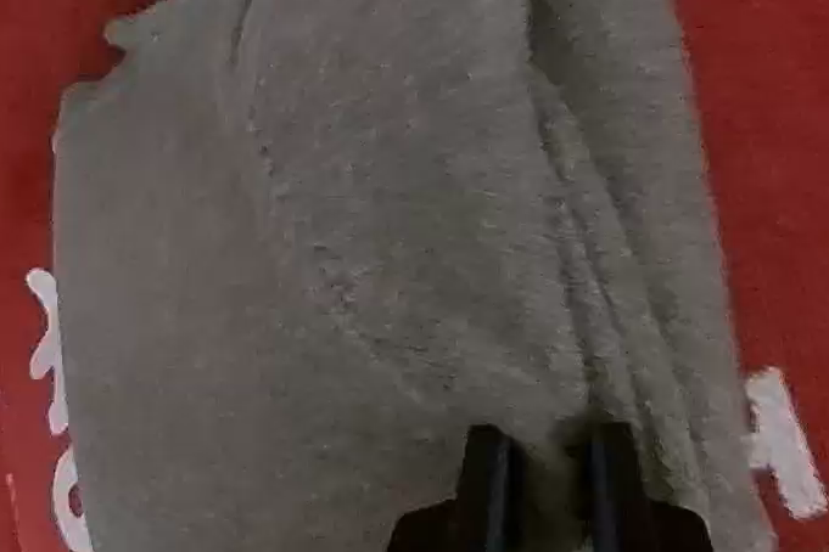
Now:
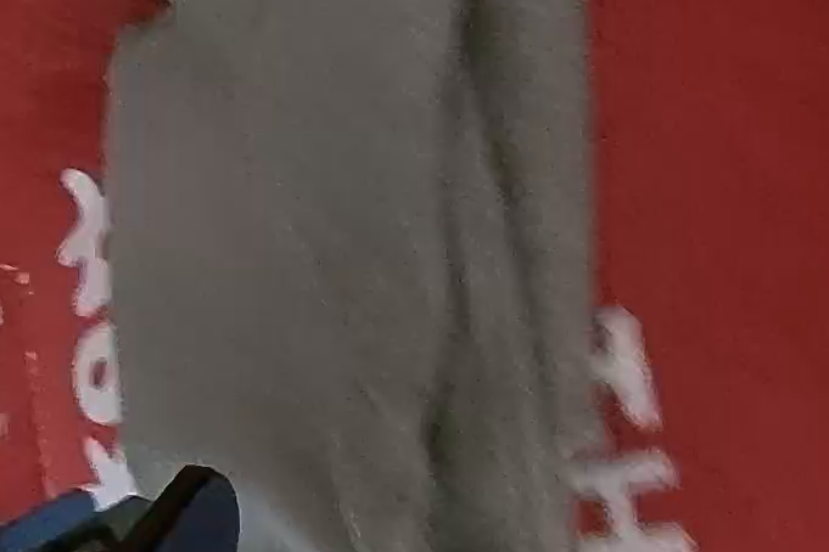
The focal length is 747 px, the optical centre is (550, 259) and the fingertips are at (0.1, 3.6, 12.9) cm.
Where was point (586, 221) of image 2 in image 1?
[715, 254]
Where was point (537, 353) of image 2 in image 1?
[689, 431]
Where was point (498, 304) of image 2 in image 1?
[639, 366]
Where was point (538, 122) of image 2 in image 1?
[637, 125]
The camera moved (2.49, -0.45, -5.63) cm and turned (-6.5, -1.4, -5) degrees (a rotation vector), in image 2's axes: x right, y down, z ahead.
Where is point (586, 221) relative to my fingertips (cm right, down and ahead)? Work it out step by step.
Match in image 1: (715, 254)
Lens distortion: small
Without the rotation = (715, 254) rotated by (6.5, 1.4, 5) degrees = (739, 184)
Disparity in x = 739 − 586 = 153 px
Pixels from centre = 739 − 550 = 189 px
Depth = (focal length × move right − pixels from centre × move ahead) ÷ disparity = (747 × 2.49 − 189 × (-5.63)) ÷ 153 = (1860.03 − (-1064.07)) ÷ 153 = 2924.1 ÷ 153 = 19.1 cm
Right of the camera = (x − centre x) × depth ÷ focal length = (586 − 550) × 19.1 ÷ 747 = 0.9 cm
Down from the camera = (y − centre y) × depth ÷ focal length = (221 − 259) × 19.1 ÷ 747 = -1.0 cm
Offset = (right, down, depth) − fingertips = (0.9, -1.0, 19.1) − (0.1, 3.6, 12.9) = (0.8, -4.6, 6.2) cm
Is that point where the fingertips would close? no
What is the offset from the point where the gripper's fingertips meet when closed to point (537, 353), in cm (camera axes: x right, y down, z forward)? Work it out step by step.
Match in image 1: (689, 431)
Lens distortion: small
Without the rotation = (689, 431) rotated by (6.5, 1.4, 5) degrees = (693, 356)
Disparity in x = 693 − 537 = 156 px
Pixels from centre = 693 − 550 = 143 px
Depth = (focal length × move right − pixels from centre × move ahead) ÷ disparity = (747 × 2.49 − 143 × (-5.63)) ÷ 156 = (1860.03 − (-805.09)) ÷ 156 = 2665.12 ÷ 156 = 17.1 cm
Right of the camera = (x − centre x) × depth ÷ focal length = (537 − 550) × 17.1 ÷ 747 = -0.3 cm
Down from the camera = (y − centre y) × depth ÷ focal length = (353 − 259) × 17.1 ÷ 747 = 2.2 cm
Offset = (right, down, depth) − fingertips = (-0.3, 2.2, 17.1) − (0.1, 3.6, 12.9) = (-0.4, -1.4, 4.2) cm
Is that point where the fingertips would close? no
